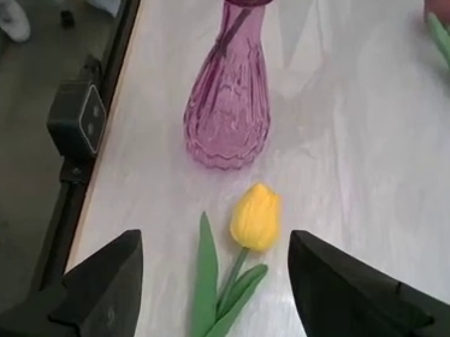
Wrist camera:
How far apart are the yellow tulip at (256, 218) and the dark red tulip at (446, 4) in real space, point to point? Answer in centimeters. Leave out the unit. 31.7
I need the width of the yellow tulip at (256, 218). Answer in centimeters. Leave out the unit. 3.5
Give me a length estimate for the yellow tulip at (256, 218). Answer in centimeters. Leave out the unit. 4.9
